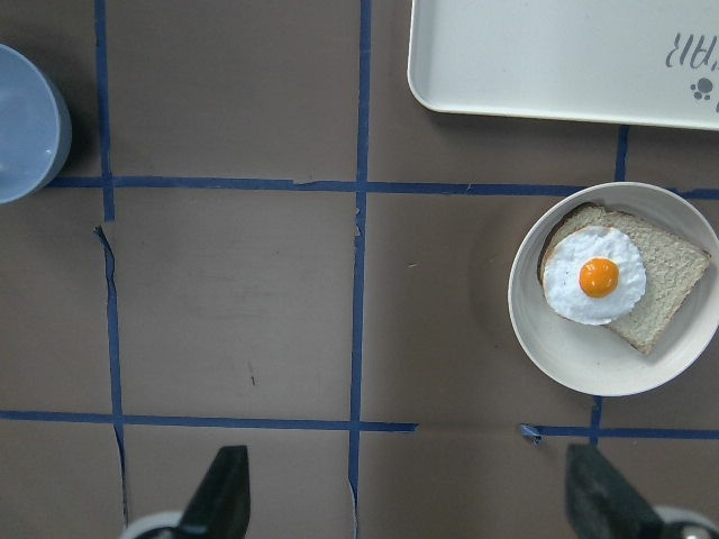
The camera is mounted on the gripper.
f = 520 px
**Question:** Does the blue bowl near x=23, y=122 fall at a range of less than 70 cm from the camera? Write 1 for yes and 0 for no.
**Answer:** 1

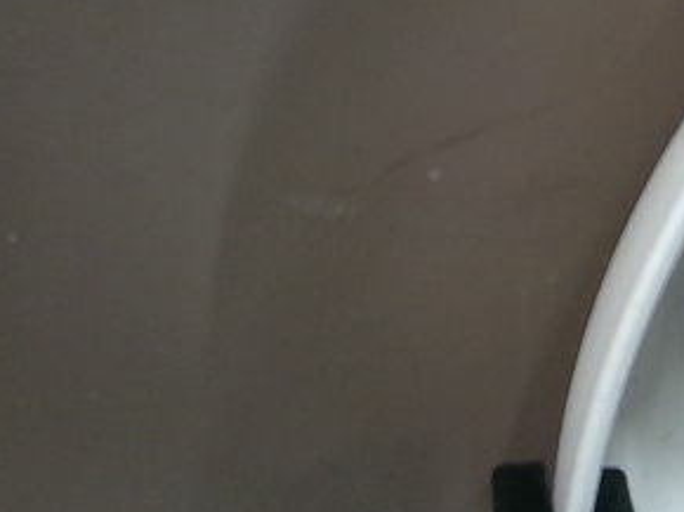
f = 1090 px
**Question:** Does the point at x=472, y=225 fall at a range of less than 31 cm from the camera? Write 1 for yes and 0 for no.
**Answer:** 1

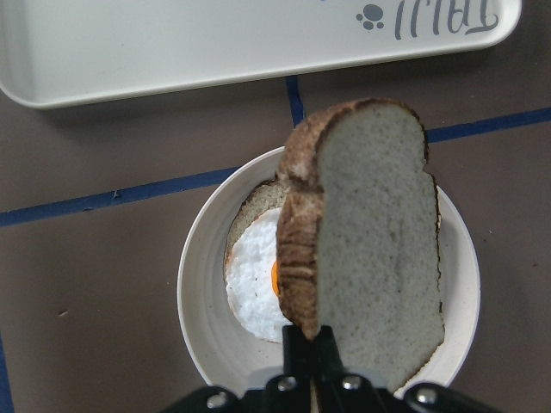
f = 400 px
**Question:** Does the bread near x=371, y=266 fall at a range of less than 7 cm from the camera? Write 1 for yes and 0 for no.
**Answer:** 0

